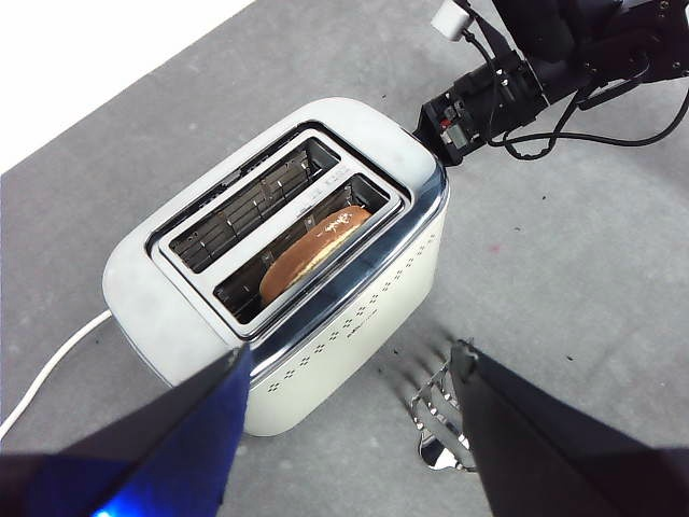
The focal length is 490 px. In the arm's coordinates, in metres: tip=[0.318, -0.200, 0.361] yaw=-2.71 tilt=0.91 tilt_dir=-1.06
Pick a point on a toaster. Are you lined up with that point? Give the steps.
Toaster: at (183, 277)
Where the gripper would land if lowered vertically: (394, 496)
Error right in the picture ≈ -0.134 m
Error up in the picture ≈ 0.120 m
Picture right, in the arm's axes = (cos(yaw), sin(yaw)) = (cos(-2.71), sin(-2.71)) = (-0.908, -0.418)
Picture up, in the arm's axes = (-sin(yaw), cos(yaw)) = (0.418, -0.908)
Move = error right · picture right + error up · picture up = -0.134 · (-0.908, -0.418) + 0.120 · (0.418, -0.908) = (0.172, -0.053) m
New position = tip + move = (0.318, -0.200) + (0.172, -0.053) = (0.490, -0.253) m
Length of the move = √(0.172² + (-0.053)²) = 0.180 m
Lined up (within 0.02 m)? 0.180 ≥ 0.02, so no
